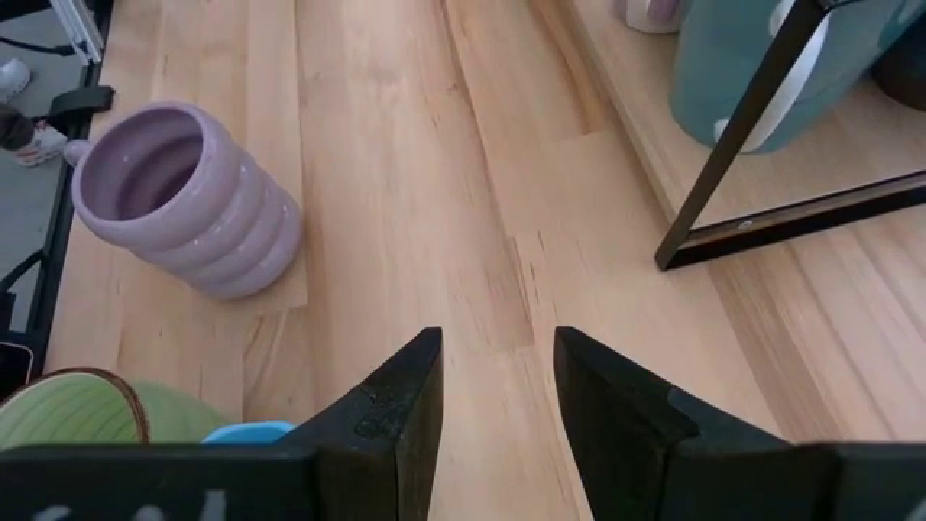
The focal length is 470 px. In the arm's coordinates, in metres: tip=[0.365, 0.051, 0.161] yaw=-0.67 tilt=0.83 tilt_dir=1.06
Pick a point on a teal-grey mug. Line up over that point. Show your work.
Teal-grey mug: at (738, 73)
Going straight down, the gripper lands at: (531, 432)
Offset right in the picture ≈ 0.108 m
Offset up in the picture ≈ 0.144 m
Picture right, in the arm's axes = (cos(yaw), sin(yaw)) = (cos(-0.67), sin(-0.67)) = (0.784, -0.621)
Picture up, in the arm's axes = (-sin(yaw), cos(yaw)) = (0.621, 0.784)
Move = offset right × picture right + offset up × picture up = 0.108 × (0.784, -0.621) + 0.144 × (0.621, 0.784) = (0.174, 0.046) m
Target = tip + move = (0.365, 0.051) + (0.174, 0.046) = (0.539, 0.097) m
Distance to move = √(0.174² + 0.046²) = 0.180 m
Lined up before moving (within 0.02 m)? 0.180 ≥ 0.02, so no
